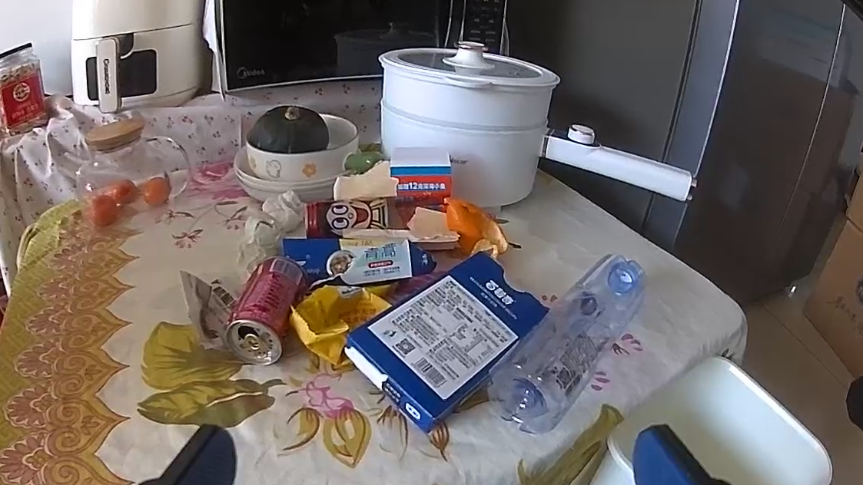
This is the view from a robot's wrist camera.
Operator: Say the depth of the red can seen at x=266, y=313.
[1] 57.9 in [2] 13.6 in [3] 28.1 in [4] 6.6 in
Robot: [2]
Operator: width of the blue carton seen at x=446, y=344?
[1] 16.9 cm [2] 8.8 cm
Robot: [2]
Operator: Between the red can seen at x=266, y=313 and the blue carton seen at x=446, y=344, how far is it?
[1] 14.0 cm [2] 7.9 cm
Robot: [1]
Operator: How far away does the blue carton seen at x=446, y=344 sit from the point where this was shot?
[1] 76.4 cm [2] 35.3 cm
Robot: [2]
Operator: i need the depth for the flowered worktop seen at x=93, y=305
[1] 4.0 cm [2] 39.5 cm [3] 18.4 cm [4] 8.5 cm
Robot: [2]
